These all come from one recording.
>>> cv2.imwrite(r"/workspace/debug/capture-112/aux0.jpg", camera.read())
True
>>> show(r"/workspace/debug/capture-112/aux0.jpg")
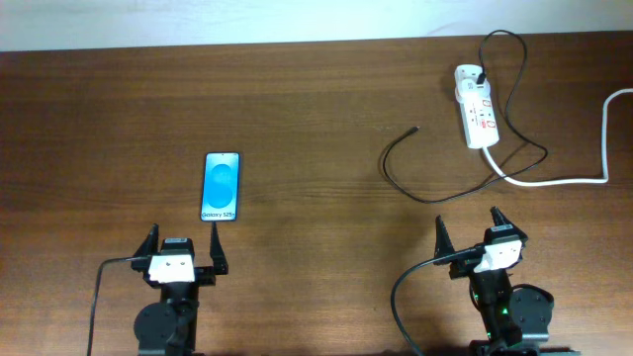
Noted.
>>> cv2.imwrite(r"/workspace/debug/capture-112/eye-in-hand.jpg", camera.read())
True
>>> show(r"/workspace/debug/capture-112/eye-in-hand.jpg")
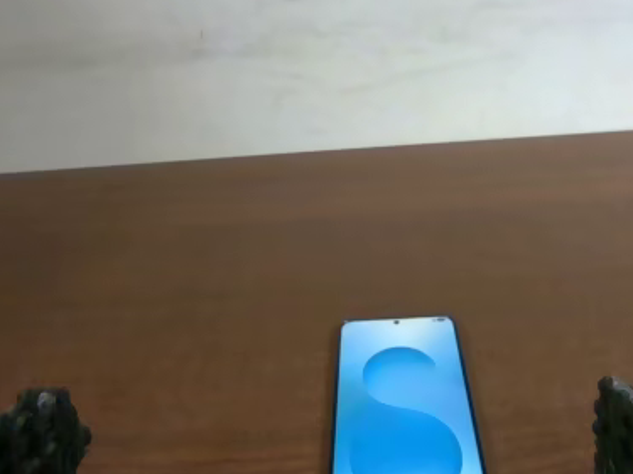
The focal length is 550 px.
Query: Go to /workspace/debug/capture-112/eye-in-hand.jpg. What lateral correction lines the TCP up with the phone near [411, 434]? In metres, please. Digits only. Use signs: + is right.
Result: 0.036
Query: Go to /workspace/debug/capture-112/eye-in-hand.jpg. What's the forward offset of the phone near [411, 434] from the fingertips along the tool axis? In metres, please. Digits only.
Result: 0.135
